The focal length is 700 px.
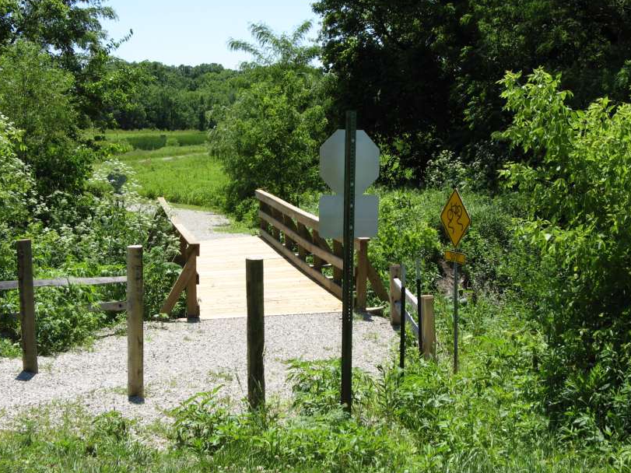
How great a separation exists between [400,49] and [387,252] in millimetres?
18841

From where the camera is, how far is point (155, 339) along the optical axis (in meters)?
8.76

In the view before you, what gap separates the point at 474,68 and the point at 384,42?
5564 mm

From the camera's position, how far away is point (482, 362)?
7.46 m

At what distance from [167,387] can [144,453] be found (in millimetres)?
2259

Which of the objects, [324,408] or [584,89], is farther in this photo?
[584,89]

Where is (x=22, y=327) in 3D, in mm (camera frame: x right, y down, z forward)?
(-2995, 926, 7173)

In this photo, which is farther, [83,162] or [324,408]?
[83,162]

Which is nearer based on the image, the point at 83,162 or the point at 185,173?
the point at 83,162

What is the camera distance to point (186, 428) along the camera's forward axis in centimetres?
530

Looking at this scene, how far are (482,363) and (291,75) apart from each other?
61.6ft

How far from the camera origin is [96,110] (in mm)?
22313

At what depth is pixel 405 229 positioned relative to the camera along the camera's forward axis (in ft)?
41.8

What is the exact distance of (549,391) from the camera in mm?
6317

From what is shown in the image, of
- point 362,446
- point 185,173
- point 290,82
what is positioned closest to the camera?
point 362,446

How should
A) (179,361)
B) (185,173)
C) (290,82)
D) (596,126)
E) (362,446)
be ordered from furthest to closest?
1. (185,173)
2. (290,82)
3. (179,361)
4. (596,126)
5. (362,446)

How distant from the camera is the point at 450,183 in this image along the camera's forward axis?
1786 cm

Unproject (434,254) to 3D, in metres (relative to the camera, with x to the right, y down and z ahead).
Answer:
(2.20, 0.34, 13.02)

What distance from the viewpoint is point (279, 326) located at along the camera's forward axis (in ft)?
31.0

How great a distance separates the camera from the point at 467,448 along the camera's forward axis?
16.7 feet

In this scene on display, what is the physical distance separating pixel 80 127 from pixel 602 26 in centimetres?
1526

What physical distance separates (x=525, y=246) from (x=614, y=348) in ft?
18.6

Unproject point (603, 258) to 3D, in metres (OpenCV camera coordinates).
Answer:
(2.59, 0.20, 6.34)
